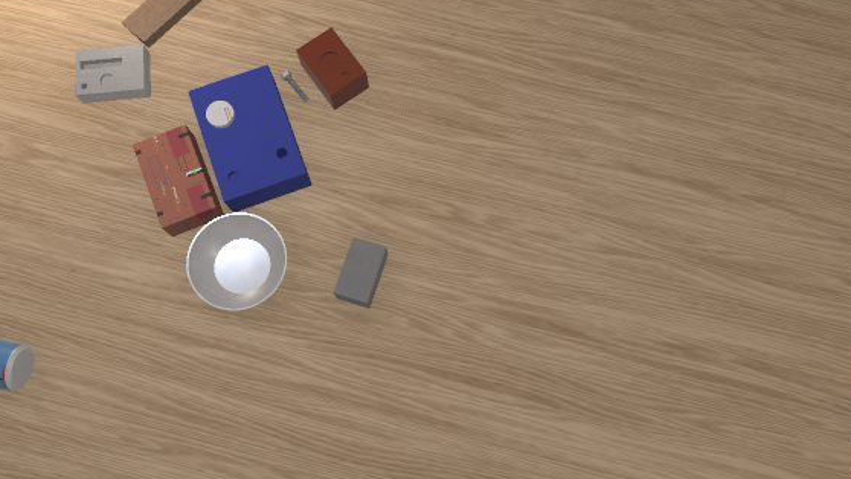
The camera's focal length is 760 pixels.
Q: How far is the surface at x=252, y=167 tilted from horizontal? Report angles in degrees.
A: 0
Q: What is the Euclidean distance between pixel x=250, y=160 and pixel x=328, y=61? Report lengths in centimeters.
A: 16.2
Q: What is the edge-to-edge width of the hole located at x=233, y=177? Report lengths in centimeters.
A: 1.5
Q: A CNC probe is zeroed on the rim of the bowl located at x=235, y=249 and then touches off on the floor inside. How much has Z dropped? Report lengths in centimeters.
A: 2.7
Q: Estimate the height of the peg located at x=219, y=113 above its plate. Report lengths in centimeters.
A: 0.8
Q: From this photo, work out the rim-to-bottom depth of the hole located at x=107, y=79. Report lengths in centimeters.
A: 0.4
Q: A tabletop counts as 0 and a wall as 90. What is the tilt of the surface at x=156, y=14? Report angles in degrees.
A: 17
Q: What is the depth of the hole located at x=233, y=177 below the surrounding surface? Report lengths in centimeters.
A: 0.7
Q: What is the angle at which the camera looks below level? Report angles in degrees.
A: 75
